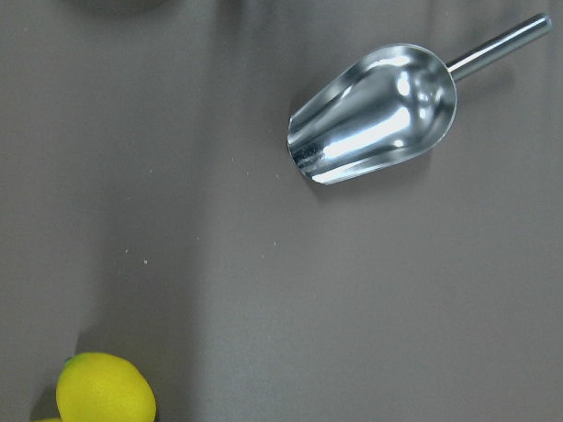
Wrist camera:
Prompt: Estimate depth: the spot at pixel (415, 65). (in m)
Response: 0.363 metres

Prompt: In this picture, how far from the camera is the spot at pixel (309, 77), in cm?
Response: 39.3 centimetres

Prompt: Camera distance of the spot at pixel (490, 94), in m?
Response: 0.401 metres

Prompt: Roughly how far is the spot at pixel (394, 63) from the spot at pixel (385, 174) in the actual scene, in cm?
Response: 9.8 centimetres

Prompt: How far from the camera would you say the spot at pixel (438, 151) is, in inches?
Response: 15.7 inches

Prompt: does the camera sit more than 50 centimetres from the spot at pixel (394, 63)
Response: no

